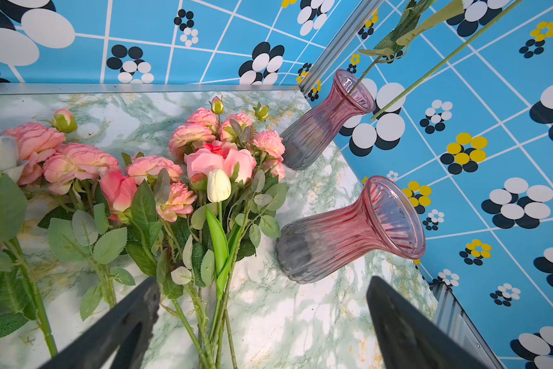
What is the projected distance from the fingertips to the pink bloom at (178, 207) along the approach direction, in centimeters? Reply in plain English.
The remaining forward travel before the fingers are even with the pink bloom at (178, 207) is 18.4 centimeters.
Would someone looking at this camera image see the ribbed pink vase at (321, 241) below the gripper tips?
No.
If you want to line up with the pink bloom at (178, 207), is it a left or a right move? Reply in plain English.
To grasp the pink bloom at (178, 207), the jaws have to slide left.
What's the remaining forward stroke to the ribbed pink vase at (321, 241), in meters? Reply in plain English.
The approach-axis offset between the TCP and the ribbed pink vase at (321, 241) is 0.170 meters.
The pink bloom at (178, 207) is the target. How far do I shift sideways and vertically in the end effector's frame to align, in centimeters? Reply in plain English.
The alignment correction needed for the pink bloom at (178, 207) in the end effector's frame is 11.5 centimeters to the left and 9.5 centimeters down.
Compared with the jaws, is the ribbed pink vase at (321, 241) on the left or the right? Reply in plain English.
For alignment with the ribbed pink vase at (321, 241), the direction of travel is right.
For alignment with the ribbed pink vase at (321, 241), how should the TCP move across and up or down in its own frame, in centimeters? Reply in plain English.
Aligning the claw with the ribbed pink vase at (321, 241) in the gripper's frame takes 9.2 centimeters to the right and 14.3 centimeters down.
